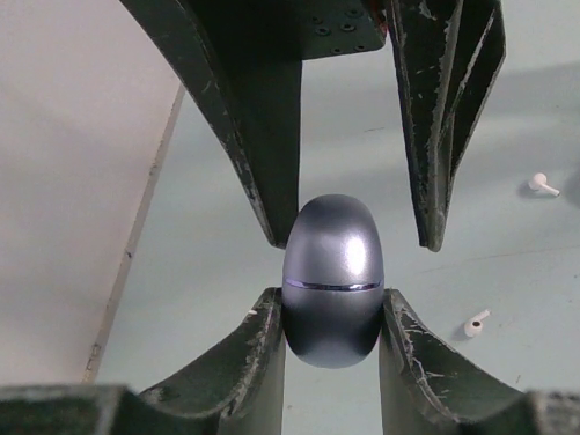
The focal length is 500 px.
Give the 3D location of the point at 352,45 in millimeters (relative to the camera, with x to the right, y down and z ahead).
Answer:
(24, -65, 190)

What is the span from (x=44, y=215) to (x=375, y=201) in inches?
14.74

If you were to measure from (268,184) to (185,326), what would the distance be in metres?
0.432

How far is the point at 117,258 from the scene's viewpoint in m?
0.683

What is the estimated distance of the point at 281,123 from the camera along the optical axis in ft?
0.621

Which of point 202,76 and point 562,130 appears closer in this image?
point 202,76

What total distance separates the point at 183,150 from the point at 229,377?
0.684m

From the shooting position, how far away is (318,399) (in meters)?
0.464

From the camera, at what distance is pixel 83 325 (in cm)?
62.3

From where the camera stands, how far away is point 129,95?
73.8 centimetres

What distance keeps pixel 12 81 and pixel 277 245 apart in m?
0.514

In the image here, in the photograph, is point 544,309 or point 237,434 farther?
point 544,309

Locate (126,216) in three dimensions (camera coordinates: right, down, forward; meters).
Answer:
(-0.220, 0.000, 0.707)

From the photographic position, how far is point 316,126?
65.6 centimetres

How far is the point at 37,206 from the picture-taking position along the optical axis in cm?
58.7

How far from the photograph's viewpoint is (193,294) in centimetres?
59.5

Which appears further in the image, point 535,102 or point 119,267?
point 119,267
